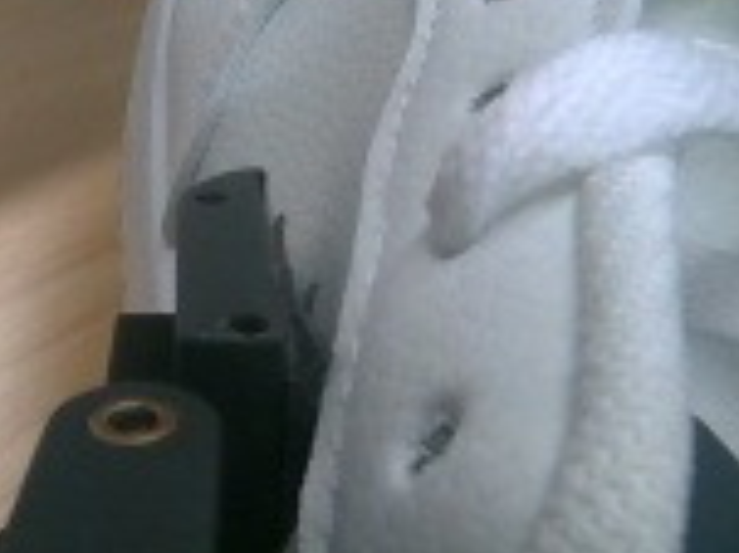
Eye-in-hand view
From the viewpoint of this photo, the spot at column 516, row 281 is 7.7 cm away.
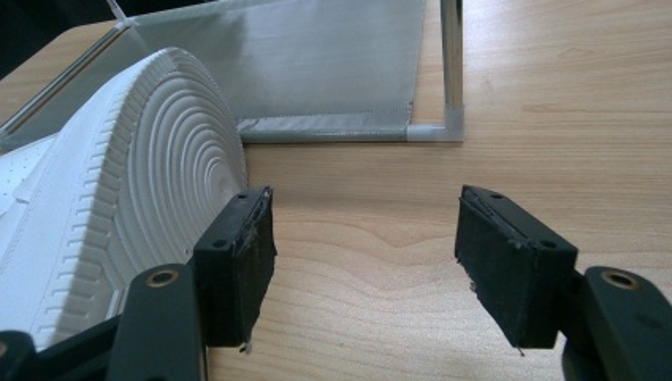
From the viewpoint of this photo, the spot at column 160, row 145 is 15.0 cm away.
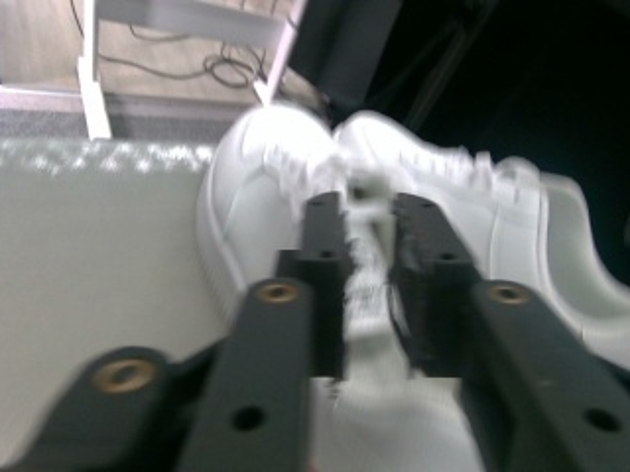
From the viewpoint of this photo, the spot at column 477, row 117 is 149.5 cm away.
